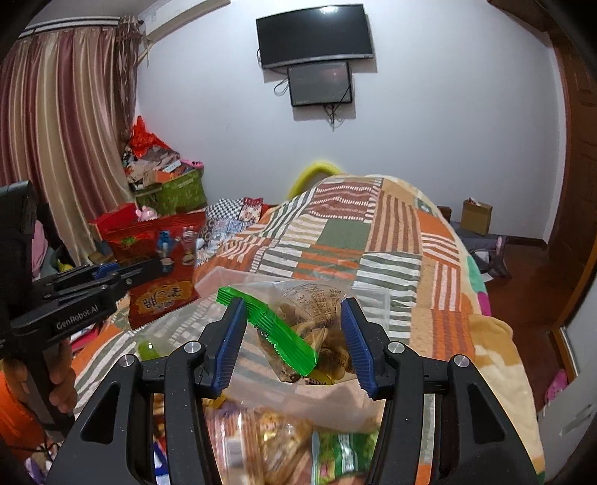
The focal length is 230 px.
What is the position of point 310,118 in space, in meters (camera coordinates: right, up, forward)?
(0.124, 0.860, 1.367)

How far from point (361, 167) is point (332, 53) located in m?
0.80

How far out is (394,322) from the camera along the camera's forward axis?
30.2cm

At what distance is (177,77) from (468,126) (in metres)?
2.25

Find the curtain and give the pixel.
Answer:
(56, 130)

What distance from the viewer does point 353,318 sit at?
0.316ft

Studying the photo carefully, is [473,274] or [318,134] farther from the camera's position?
[318,134]

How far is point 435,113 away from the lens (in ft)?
3.58

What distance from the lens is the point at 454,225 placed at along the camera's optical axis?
1.27m

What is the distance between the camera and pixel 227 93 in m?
1.39

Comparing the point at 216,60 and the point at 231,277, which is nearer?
the point at 231,277

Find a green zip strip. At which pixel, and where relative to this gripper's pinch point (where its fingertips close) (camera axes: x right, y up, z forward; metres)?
[282,338], offset (-0.006, -0.011, -0.016)

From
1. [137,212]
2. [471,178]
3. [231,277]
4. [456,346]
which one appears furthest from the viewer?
[471,178]

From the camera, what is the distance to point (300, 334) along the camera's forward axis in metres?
0.13

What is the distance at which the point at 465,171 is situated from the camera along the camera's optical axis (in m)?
1.21

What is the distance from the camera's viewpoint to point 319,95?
1.20m

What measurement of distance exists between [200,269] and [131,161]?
5.860ft

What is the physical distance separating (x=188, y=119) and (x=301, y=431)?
205.3cm

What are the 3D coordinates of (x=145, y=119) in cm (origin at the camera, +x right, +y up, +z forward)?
(-140.9, 122.9, 163.4)
